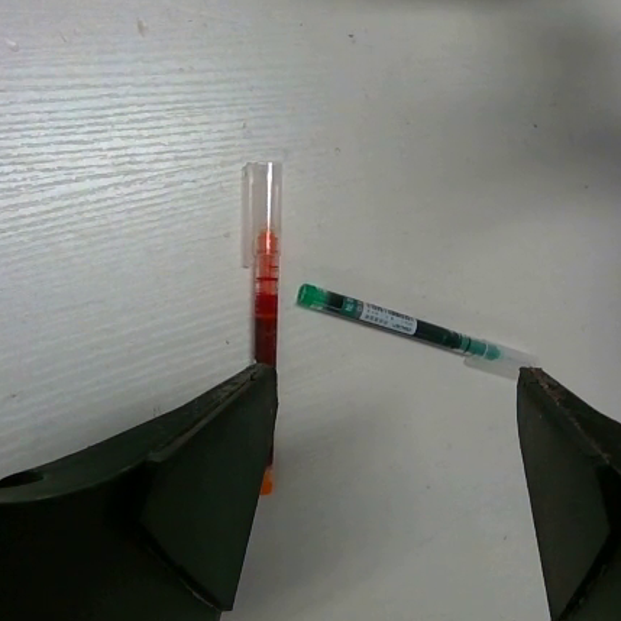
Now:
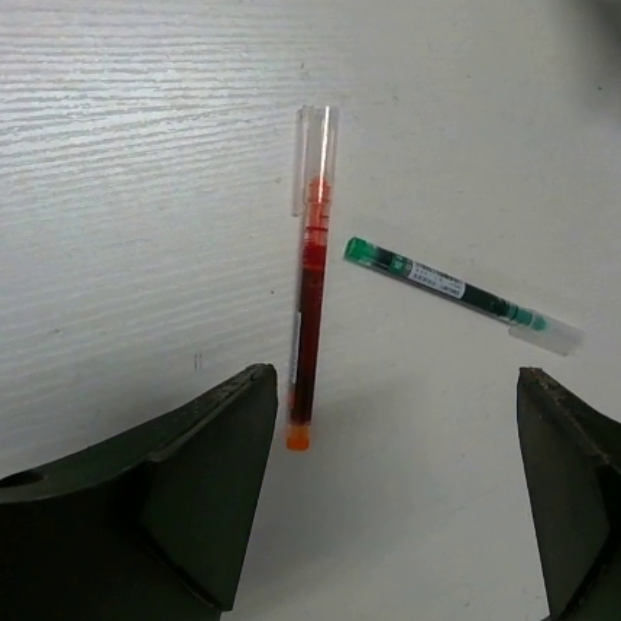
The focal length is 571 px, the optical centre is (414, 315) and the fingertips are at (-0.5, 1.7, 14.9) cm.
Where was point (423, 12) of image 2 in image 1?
[359, 67]
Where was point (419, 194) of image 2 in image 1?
[365, 238]
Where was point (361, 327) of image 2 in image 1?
[317, 369]
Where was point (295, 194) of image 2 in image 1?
[244, 247]
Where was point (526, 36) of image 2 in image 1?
[461, 82]
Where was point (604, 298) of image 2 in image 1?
[555, 323]
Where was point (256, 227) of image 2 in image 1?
[208, 281]
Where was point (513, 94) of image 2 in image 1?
[452, 137]
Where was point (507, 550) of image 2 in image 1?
[479, 578]
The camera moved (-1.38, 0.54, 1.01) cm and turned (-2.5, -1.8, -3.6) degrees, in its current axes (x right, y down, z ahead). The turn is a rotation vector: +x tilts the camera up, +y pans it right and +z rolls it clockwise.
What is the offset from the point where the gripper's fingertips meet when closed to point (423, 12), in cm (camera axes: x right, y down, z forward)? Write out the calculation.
Same point in image 1: (359, 67)
Lens distortion: small
Without the rotation = (359, 67) rotated by (2.5, 1.8, 3.6) degrees = (393, 35)
Shift in x = 393 - 423 = -30 px
Pixels from centre = 393 - 414 = -21 px
Depth = (focal length * move right - pixels from centre * move ahead) / shift = (571 * (-1.38) - (-21) * 1.01) / (-30) = (-787.98 - (-21.21)) / (-30) = -766.77 / (-30) = 25.6 cm
Right of the camera = (x - centre x) * depth / focal length = (423 - 414) * 25.6 / 571 = 0.4 cm
Down from the camera = (y - centre y) * depth / focal length = (12 - 315) * 25.6 / 571 = -13.6 cm
Offset = (right, down, depth) - fingertips = (0.4, -13.6, 25.6) - (-0.5, 1.7, 14.9) = (0.9, -15.3, 10.7) cm
Would the fingertips close on that exact spot? no
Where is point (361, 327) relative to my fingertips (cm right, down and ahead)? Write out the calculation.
Same point in image 1: (317, 369)
Lens distortion: small
Without the rotation = (317, 369) rotated by (2.5, 1.8, 3.6) degrees = (333, 338)
Shift in x = 333 - 361 = -28 px
Pixels from centre = 333 - 414 = -81 px
Depth = (focal length * move right - pixels from centre * move ahead) / shift = (571 * (-1.38) - (-81) * 1.01) / (-28) = (-787.98 - (-81.81)) / (-28) = -706.17 / (-28) = 25.2 cm
Right of the camera = (x - centre x) * depth / focal length = (361 - 414) * 25.2 / 571 = -2.3 cm
Down from the camera = (y - centre y) * depth / focal length = (327 - 315) * 25.2 / 571 = 0.5 cm
Offset = (right, down, depth) - fingertips = (-2.3, 0.5, 25.2) - (-0.5, 1.7, 14.9) = (-1.8, -1.2, 10.3) cm
Would the fingertips close on that exact spot? no
